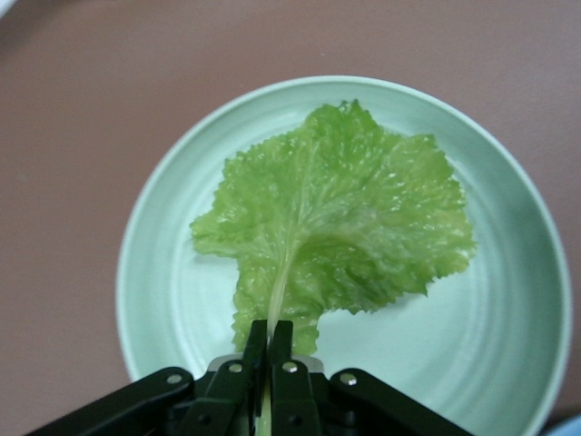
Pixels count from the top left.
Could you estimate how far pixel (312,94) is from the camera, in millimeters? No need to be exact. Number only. 185
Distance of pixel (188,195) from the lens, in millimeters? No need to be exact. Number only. 180
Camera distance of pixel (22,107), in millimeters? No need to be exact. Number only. 212
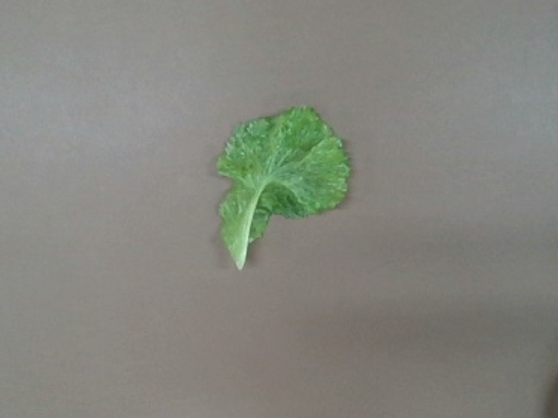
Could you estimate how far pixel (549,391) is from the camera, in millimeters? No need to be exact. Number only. 634
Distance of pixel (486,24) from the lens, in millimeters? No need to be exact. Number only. 602
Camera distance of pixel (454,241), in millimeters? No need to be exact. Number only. 619
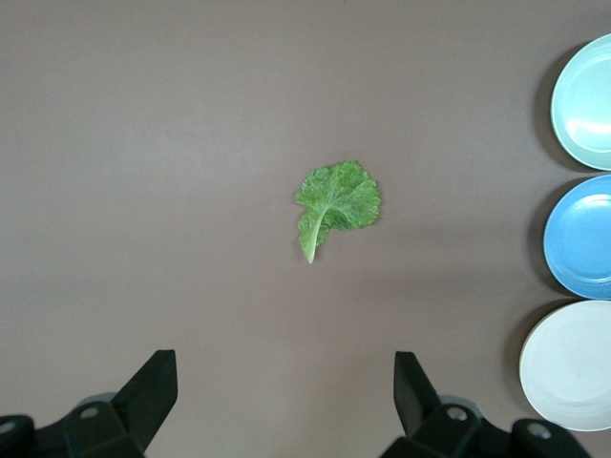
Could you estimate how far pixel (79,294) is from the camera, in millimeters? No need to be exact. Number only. 641
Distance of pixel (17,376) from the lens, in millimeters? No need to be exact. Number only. 666
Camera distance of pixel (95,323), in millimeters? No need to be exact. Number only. 647
